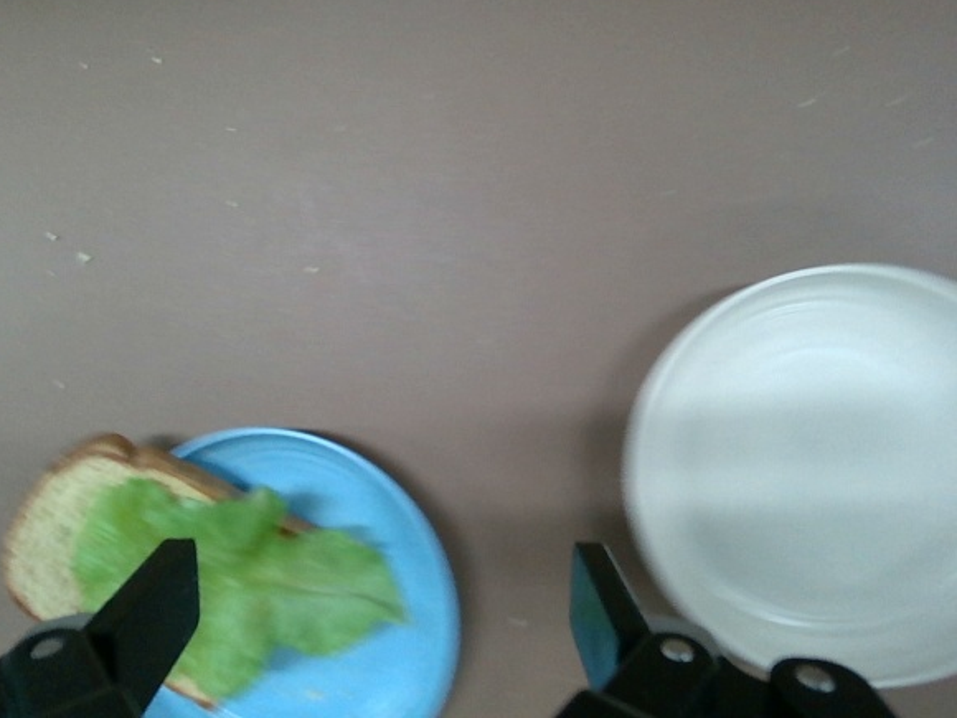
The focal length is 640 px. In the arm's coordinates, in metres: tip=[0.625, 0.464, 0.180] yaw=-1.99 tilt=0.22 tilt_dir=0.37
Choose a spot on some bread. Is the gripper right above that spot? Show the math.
Bread: at (42, 535)
Where the gripper would land: (463, 446)
Gap right in the image ≈ -0.211 m
Gap up in the image ≈ -0.038 m
Image right, in the arm's axes = (cos(yaw), sin(yaw)) = (cos(-1.99), sin(-1.99)) = (-0.407, -0.913)
Image up, in the arm's axes = (-sin(yaw), cos(yaw)) = (0.913, -0.407)
Move = gap right × image right + gap up × image up = -0.211 × (-0.407, -0.913) + (-0.038) × (0.913, -0.407) = (0.051, 0.208) m
Goal = tip + move = (0.625, 0.464) + (0.051, 0.208) = (0.676, 0.672) m
Length of the move = √(0.051² + 0.208²) = 0.214 m
Lined up (within 0.02 m)? 0.214 ≥ 0.02, so no
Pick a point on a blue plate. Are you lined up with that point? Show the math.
Blue plate: at (398, 675)
Where the gripper would land: (463, 446)
Gap right in the image ≈ -0.038 m
Gap up in the image ≈ -0.122 m
Image right, in the arm's axes = (cos(yaw), sin(yaw)) = (cos(-1.99), sin(-1.99)) = (-0.407, -0.913)
Image up, in the arm's axes = (-sin(yaw), cos(yaw)) = (0.913, -0.407)
Move = gap right × image right + gap up × image up = -0.038 × (-0.407, -0.913) + (-0.122) × (0.913, -0.407) = (-0.096, 0.084) m
Goal = tip + move = (0.625, 0.464) + (-0.096, 0.084) = (0.529, 0.548) m
Length of the move = √((-0.096)² + 0.084²) = 0.128 m
Lined up (within 0.02 m)? 0.128 ≥ 0.02, so no
